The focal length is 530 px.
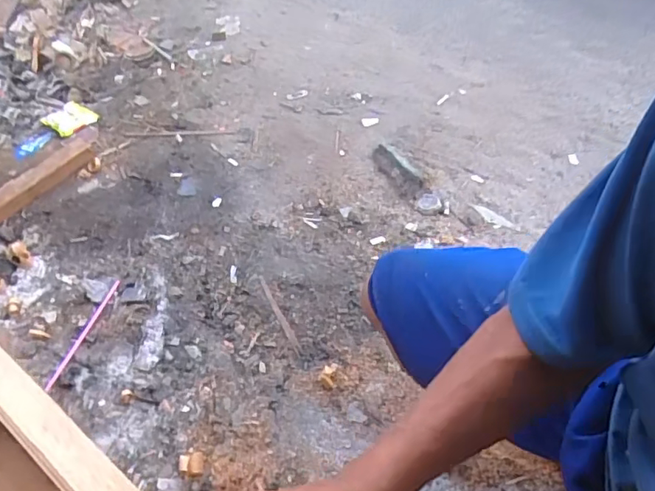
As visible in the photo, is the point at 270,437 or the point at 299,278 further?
the point at 299,278

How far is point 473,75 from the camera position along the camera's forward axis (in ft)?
4.616

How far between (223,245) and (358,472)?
2.378ft

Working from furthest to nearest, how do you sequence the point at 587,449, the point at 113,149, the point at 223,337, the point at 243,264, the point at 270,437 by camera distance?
the point at 113,149 → the point at 243,264 → the point at 223,337 → the point at 270,437 → the point at 587,449

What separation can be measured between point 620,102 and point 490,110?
0.954 ft

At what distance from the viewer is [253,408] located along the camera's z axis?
82.3 centimetres

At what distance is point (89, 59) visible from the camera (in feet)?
4.774

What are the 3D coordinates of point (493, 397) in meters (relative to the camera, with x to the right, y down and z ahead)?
(0.119, 0.110, 0.391)

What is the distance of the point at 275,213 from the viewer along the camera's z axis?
111.3 centimetres

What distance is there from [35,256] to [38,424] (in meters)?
0.521

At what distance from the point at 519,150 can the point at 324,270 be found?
0.550 meters

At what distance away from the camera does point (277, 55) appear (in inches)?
58.01

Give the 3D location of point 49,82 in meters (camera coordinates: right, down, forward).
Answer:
(-0.744, -0.434, 1.362)

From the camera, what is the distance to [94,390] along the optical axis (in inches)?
33.98

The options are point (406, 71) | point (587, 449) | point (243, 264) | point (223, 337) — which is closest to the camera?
point (587, 449)

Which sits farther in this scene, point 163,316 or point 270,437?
point 163,316

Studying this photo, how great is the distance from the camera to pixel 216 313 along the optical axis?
3.133 ft

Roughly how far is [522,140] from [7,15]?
58.78 inches

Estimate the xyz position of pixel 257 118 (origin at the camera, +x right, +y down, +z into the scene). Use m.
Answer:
(-0.178, -0.321, 1.318)

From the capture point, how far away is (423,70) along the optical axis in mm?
1404

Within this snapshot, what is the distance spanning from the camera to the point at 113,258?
1045mm

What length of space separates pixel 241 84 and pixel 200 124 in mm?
191

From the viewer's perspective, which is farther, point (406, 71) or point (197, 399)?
point (406, 71)
